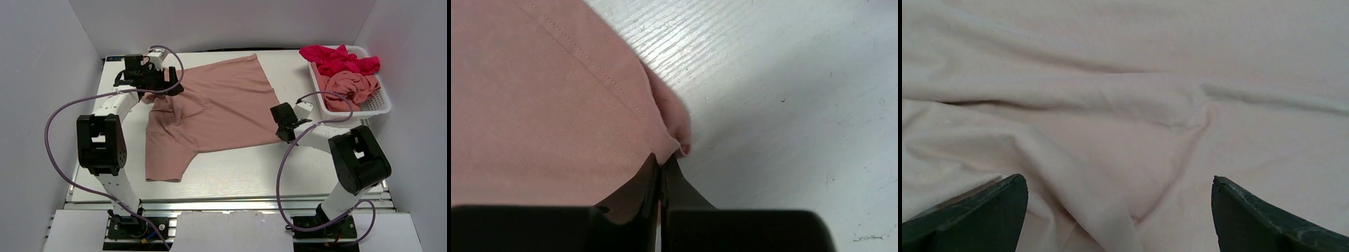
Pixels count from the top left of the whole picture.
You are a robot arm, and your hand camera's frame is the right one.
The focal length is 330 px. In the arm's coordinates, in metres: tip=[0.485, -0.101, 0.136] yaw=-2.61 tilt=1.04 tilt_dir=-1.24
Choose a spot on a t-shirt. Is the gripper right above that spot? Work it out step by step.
T-shirt: at (1136, 67)
Spot straight below the gripper: (1078, 184)
Offset right in the image ≈ 0.048 m
Offset up in the image ≈ 0.099 m
Image right, in the arm's axes = (cos(yaw), sin(yaw)) = (cos(-2.61), sin(-2.61)) = (-0.862, -0.507)
Image up, in the arm's axes = (-sin(yaw), cos(yaw)) = (0.507, -0.862)
Move = offset right × image right + offset up × image up = 0.048 × (-0.862, -0.507) + 0.099 × (0.507, -0.862) = (0.009, -0.110) m
Goal = tip + move = (0.485, -0.101) + (0.009, -0.110) = (0.494, -0.211) m
Distance to move = √(0.009² + (-0.110)²) = 0.110 m
Lined up (within 0.02 m)? 0.110 ≥ 0.02, so no
